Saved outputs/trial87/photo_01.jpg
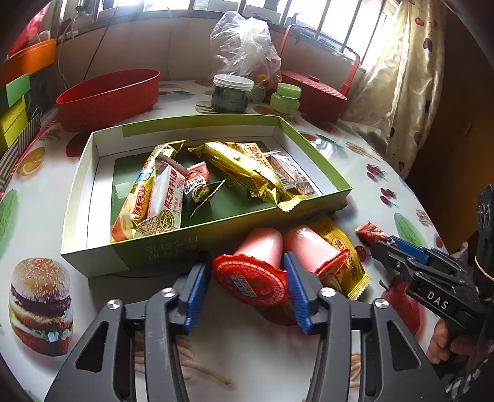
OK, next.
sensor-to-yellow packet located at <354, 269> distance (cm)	13.5
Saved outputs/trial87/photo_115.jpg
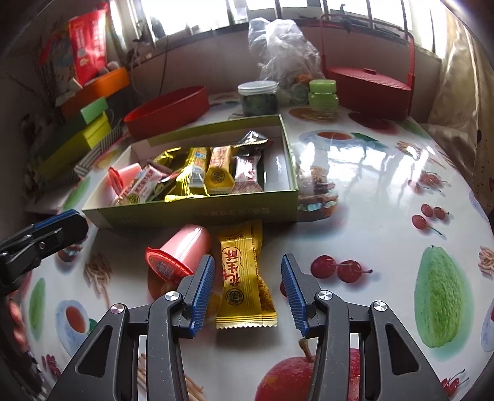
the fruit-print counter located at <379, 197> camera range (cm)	15.6
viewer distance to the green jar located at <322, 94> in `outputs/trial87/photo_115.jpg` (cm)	26.3
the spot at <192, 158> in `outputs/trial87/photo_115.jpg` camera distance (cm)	18.9
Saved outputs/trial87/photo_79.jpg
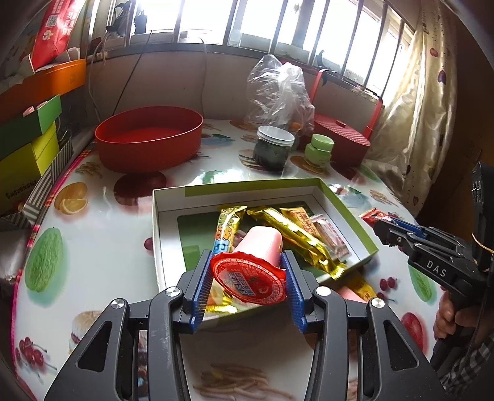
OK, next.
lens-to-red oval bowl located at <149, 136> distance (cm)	35.4
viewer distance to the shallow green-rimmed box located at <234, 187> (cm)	23.7
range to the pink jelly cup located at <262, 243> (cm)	11.0
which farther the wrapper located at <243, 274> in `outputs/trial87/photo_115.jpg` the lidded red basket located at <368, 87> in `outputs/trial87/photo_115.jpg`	lidded red basket
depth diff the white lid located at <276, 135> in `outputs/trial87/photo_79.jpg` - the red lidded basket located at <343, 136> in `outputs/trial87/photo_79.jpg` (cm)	-8.3
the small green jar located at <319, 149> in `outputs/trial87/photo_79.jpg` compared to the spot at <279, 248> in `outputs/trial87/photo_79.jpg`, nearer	spot at <279, 248> in `outputs/trial87/photo_79.jpg`
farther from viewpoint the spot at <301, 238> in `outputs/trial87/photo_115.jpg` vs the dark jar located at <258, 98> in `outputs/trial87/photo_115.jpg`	dark jar located at <258, 98> in `outputs/trial87/photo_115.jpg`
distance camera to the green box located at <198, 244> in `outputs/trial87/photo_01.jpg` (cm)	11.9
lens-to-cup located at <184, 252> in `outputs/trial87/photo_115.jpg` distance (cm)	12.0
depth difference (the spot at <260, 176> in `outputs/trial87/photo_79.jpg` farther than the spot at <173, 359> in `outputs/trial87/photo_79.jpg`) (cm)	27.6
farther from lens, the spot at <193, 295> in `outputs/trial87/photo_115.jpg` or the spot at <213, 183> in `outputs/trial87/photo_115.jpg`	spot at <213, 183> in `outputs/trial87/photo_115.jpg`
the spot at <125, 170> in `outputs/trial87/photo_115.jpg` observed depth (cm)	21.0
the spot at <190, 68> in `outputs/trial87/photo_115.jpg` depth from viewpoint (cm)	46.6
